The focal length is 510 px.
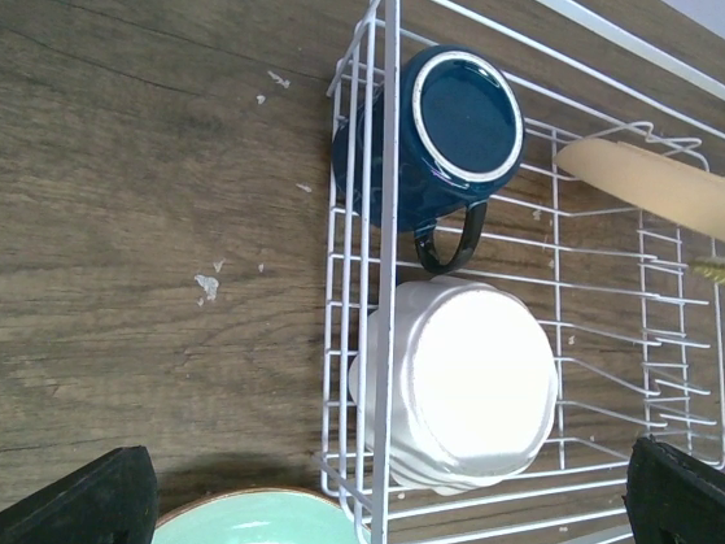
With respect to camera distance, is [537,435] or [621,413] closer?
[537,435]

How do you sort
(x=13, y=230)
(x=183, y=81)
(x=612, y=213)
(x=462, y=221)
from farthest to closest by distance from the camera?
(x=612, y=213) → (x=462, y=221) → (x=183, y=81) → (x=13, y=230)

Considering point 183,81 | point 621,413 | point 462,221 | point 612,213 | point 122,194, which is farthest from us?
point 612,213

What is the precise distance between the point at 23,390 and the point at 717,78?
2.502 ft

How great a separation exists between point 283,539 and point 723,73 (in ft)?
2.367

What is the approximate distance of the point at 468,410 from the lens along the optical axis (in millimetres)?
286

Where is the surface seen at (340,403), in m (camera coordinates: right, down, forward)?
(-0.013, 0.078, 0.302)

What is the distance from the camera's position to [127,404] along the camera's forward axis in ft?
0.860

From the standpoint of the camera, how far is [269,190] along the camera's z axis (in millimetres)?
315

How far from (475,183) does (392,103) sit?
64 millimetres

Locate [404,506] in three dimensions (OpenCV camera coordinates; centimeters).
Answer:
(2.7, 15.4, 32.6)

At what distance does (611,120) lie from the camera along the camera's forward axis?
0.432 m

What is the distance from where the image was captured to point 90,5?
0.283 m

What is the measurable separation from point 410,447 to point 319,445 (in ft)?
0.199

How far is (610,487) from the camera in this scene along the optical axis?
1.374ft

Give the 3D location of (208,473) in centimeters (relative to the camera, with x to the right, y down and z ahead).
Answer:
(-8.3, 10.9, 27.5)

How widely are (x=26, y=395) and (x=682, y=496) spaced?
0.269 m

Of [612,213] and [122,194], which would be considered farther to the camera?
[612,213]

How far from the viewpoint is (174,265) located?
283 millimetres

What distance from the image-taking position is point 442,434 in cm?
27.6

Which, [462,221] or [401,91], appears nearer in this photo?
[401,91]

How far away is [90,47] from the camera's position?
28.0cm

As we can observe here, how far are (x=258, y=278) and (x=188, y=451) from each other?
0.102 m
